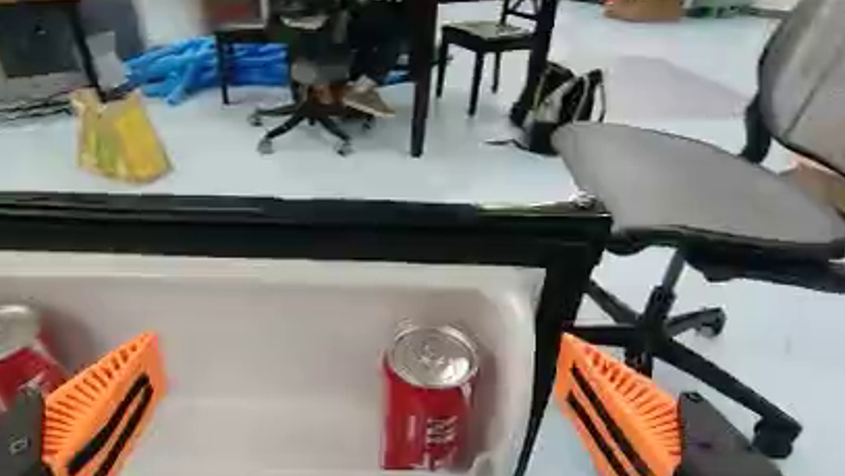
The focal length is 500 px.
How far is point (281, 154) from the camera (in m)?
2.425
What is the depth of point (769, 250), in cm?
77.1
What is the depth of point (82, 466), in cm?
12.7
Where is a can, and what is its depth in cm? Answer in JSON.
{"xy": [430, 364], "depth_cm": 28.9}
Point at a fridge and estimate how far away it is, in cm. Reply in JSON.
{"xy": [273, 302], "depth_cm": 31.6}
